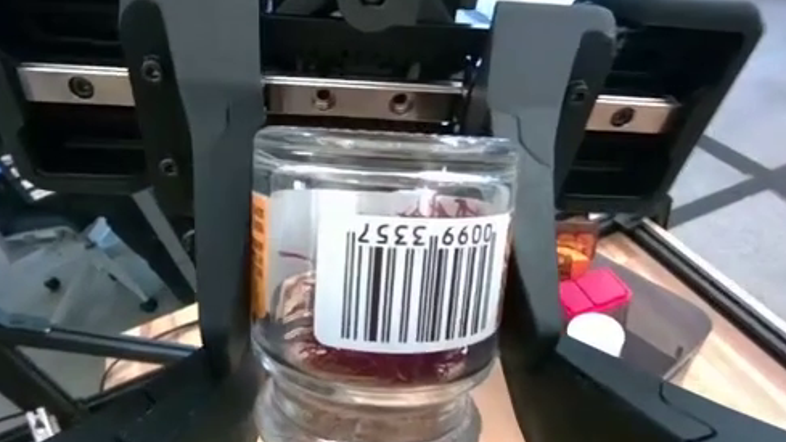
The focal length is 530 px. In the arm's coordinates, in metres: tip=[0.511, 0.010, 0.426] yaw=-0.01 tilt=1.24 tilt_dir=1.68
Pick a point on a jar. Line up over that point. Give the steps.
Jar: at (383, 206)
Where the gripper would land: (396, 347)
Offset right in the image ≈ 0.008 m, ignoring height (the point only appears left of the landing spot because of the viewpoint)
Offset up in the image ≈ -0.011 m, ignoring height (the point only appears above the landing spot because of the viewpoint)
Image right, in the arm's axes = (cos(yaw), sin(yaw)) = (cos(-0.01), sin(-0.01)) = (1.000, -0.010)
Image up, in the arm's axes = (-sin(yaw), cos(yaw)) = (0.010, 1.000)
Move = offset right × image right + offset up × image up = 0.008 × (1.000, -0.010) + (-0.011) × (0.010, 1.000) = (0.008, -0.011) m
Goal = tip + move = (0.511, 0.010) + (0.008, -0.011) = (0.519, -0.001) m
Distance to move = √(0.008² + (-0.011)²) = 0.014 m
Lined up before moving (within 0.02 m)? 0.014 < 0.02, so yes
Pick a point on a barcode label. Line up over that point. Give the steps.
Barcode label: at (407, 269)
Where the gripper would land: (396, 347)
Offset right in the image ≈ 0.009 m
Offset up in the image ≈ -0.015 m, ignoring height (the point only appears above the landing spot because of the viewpoint)
Image right, in the arm's axes = (cos(yaw), sin(yaw)) = (cos(-0.01), sin(-0.01)) = (1.000, -0.010)
Image up, in the arm's axes = (-sin(yaw), cos(yaw)) = (0.010, 1.000)
Move = offset right × image right + offset up × image up = 0.009 × (1.000, -0.010) + (-0.015) × (0.010, 1.000) = (0.009, -0.015) m
Goal = tip + move = (0.511, 0.010) + (0.009, -0.015) = (0.520, -0.005) m
Distance to move = √(0.009² + (-0.015)²) = 0.017 m
Lined up before moving (within 0.02 m)? 0.017 < 0.02, so yes
